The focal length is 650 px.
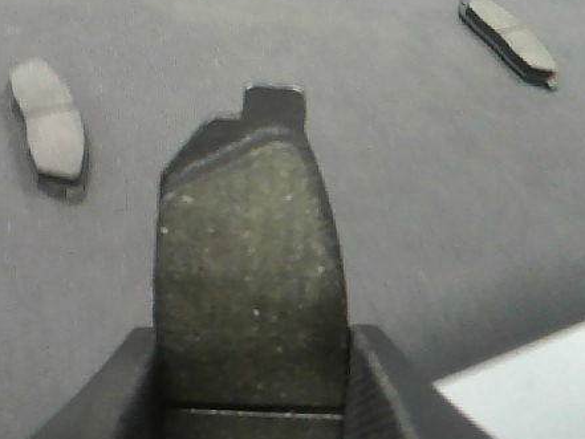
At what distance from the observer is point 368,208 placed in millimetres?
416

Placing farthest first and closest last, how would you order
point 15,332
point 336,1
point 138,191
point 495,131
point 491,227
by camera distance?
point 336,1 → point 495,131 → point 491,227 → point 138,191 → point 15,332

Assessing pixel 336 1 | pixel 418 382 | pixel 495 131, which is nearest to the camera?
pixel 418 382

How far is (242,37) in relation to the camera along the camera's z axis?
1.622 feet

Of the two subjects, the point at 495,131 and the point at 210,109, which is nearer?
the point at 210,109

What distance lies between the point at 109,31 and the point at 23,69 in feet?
0.27

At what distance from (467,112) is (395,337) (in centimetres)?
20.5

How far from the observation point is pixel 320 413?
0.11m

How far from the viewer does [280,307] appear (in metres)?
0.11

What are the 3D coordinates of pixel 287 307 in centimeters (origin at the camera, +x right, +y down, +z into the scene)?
(-0.1, 1.5, 10.9)

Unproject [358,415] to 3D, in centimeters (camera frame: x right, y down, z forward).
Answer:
(1.0, 3.1, 10.6)

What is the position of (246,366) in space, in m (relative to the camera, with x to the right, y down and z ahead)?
(-0.008, 0.025, 0.111)

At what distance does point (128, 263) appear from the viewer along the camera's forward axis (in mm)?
355

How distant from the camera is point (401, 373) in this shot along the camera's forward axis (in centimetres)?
10.0

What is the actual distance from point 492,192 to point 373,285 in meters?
0.12

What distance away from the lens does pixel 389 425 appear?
9.0cm

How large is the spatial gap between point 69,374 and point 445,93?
33.9 centimetres

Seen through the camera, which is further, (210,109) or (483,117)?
(483,117)

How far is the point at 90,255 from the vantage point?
0.35 m

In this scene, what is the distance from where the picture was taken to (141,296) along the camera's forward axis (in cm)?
34.6

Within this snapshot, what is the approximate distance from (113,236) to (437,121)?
25.0cm

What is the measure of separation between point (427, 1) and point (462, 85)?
0.356ft
